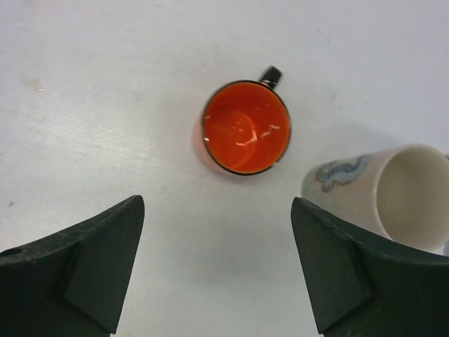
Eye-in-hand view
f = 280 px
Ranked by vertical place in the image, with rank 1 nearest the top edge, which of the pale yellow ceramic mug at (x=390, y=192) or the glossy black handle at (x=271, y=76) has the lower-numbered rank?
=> The glossy black handle.
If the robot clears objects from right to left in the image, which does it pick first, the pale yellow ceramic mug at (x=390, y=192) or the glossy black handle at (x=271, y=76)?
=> The pale yellow ceramic mug.
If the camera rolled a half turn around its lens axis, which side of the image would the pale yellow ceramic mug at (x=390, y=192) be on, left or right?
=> Left.
